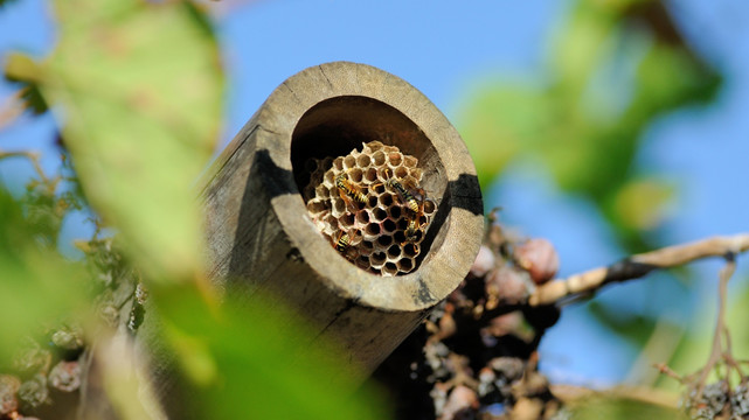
The twig located at (x=719, y=328) and the hollow wooden log located at (x=288, y=230) sit about 22 cm from each other.
In this image, the depth of the hollow wooden log is roughly 42 cm.
At full length, the twig located at (x=719, y=328) measures close to 6 cm.
In reality, the hollow wooden log is 9 cm wide.
